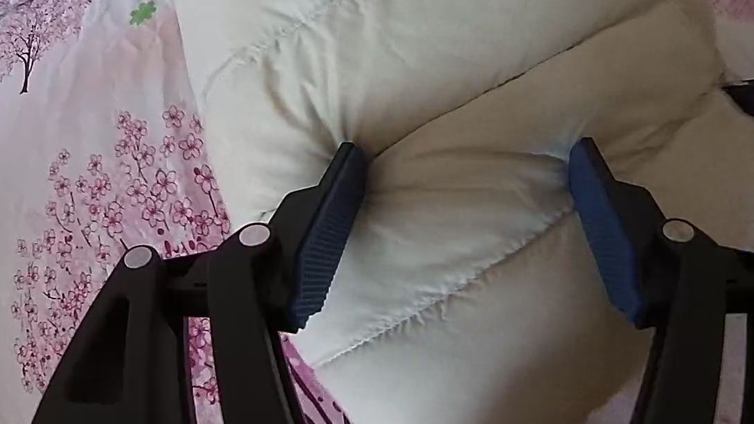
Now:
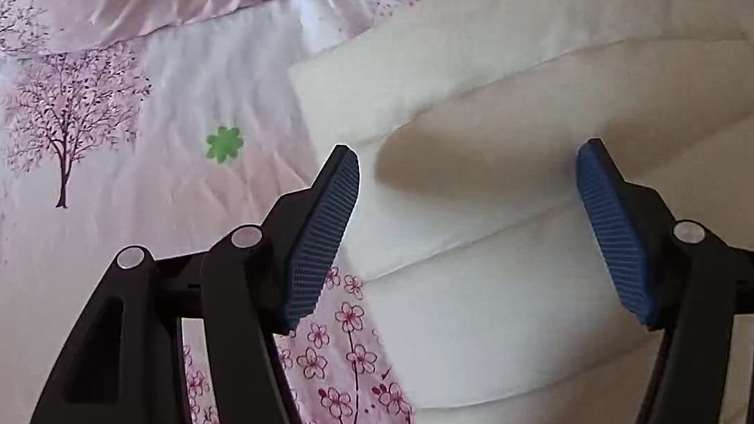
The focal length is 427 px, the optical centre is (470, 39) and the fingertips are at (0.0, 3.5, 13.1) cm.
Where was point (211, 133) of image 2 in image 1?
[133, 10]
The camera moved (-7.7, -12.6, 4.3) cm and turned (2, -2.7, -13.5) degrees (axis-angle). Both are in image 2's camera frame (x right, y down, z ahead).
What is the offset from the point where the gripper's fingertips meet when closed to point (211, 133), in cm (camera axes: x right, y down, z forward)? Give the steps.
Same point in image 1: (133, 10)
Lens distortion: too large to triangulate
Estimated depth ≈ 21.5 cm
Right of the camera ≈ -15.4 cm
Down from the camera ≈ 5.6 cm
Offset = (right, down, depth) - fingertips = (-15.4, 5.6, 21.5) - (0.0, 3.5, 13.1) = (-15.4, 2.1, 8.4) cm
Would closing now pinch that exact spot? no
